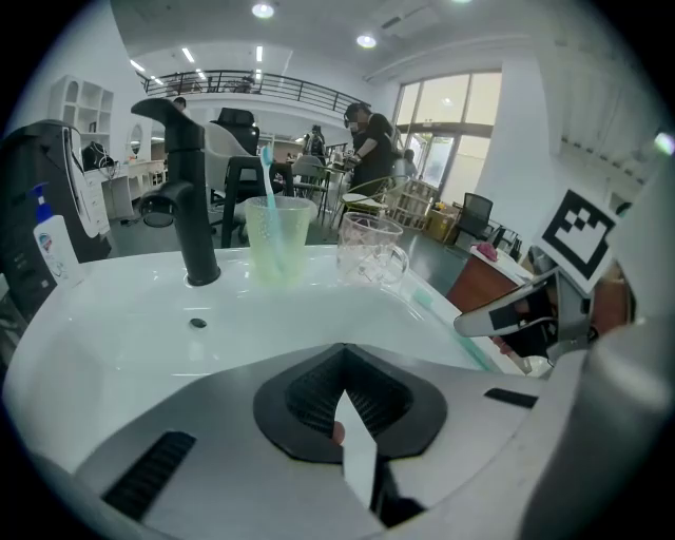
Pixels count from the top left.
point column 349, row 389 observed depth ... 9 centimeters
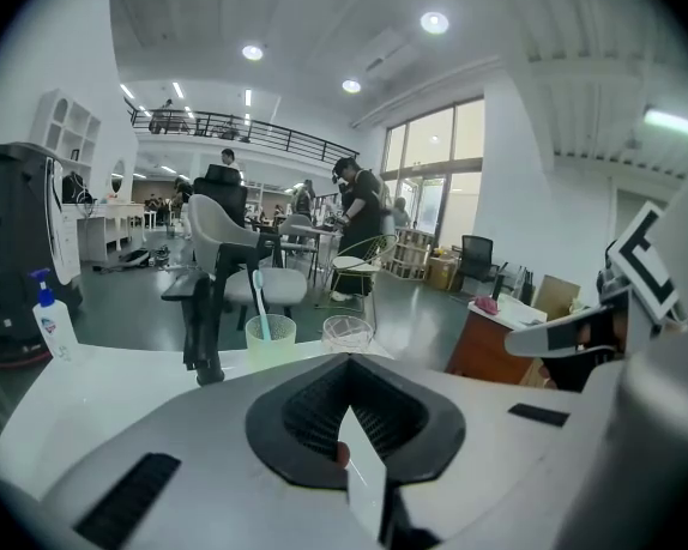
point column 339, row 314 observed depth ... 150 centimeters
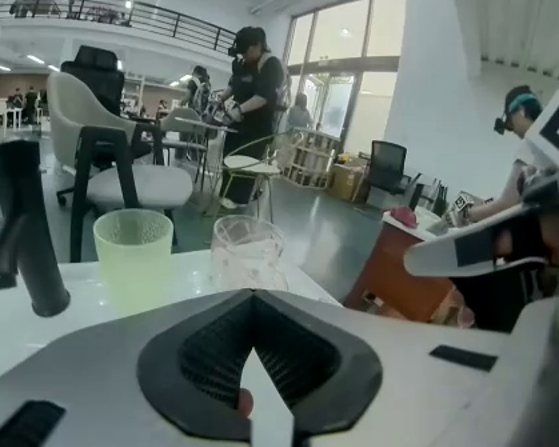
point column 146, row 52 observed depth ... 315 centimeters
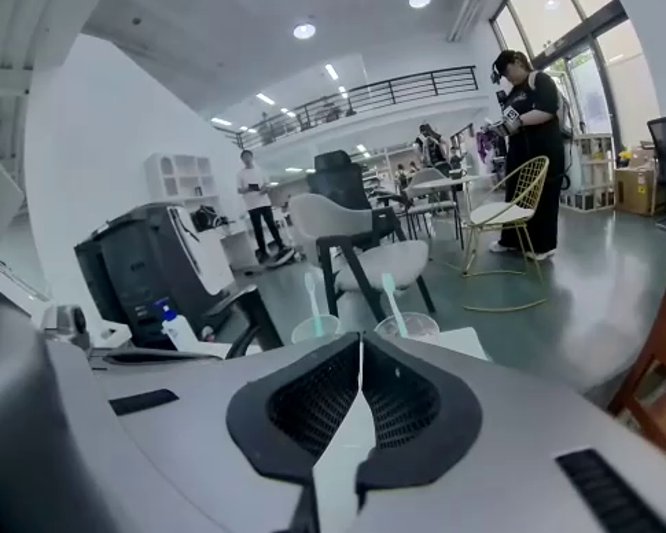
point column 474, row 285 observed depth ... 113 centimeters
